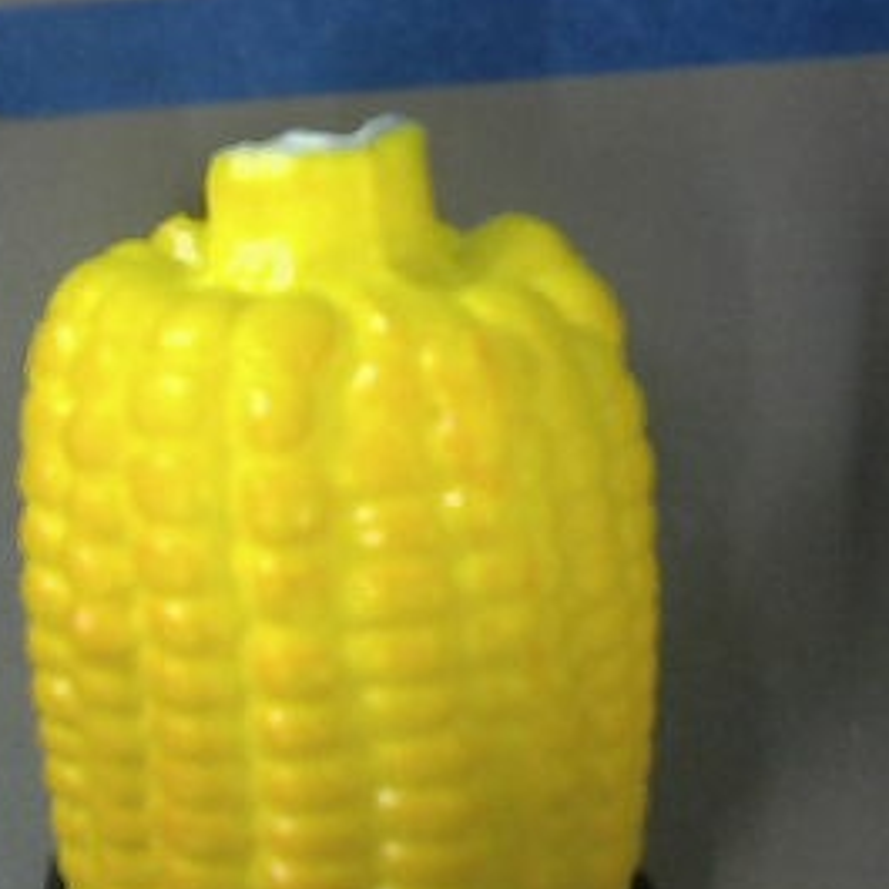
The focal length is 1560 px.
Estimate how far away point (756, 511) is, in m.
0.154
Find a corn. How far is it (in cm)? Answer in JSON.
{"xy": [340, 565], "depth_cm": 10.8}
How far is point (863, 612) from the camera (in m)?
0.157
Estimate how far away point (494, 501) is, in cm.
10.9
